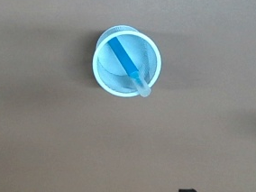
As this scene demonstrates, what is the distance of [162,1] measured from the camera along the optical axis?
534 mm

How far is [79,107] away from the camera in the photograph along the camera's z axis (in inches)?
22.58

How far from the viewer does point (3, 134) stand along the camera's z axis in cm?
57.8

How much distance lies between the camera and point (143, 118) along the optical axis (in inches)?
23.08

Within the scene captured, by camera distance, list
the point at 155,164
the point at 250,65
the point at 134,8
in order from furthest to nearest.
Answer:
the point at 155,164 → the point at 250,65 → the point at 134,8

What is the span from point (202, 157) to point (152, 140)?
9.1 centimetres

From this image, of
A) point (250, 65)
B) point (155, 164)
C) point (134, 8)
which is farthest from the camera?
point (155, 164)

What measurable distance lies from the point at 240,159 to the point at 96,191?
25.2cm

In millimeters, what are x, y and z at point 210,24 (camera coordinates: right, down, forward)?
(127, -113, 549)

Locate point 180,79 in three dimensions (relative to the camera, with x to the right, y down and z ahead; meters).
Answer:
(0.084, -0.027, 0.572)

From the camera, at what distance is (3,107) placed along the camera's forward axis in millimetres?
564

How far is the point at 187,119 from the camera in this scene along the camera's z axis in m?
0.592

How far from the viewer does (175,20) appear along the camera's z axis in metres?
0.543

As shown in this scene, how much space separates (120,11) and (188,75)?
15.1 centimetres

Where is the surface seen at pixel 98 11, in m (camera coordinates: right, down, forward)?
(-0.046, -0.131, 0.531)

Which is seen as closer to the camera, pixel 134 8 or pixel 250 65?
pixel 134 8

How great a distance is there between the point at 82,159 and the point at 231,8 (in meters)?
0.345

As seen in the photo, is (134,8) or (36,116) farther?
(36,116)

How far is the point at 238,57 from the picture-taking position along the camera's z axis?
1.860ft

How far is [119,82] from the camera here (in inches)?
20.35

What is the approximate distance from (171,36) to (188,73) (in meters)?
0.067

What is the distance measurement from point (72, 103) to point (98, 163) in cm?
11.6

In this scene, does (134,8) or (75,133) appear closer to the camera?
(134,8)
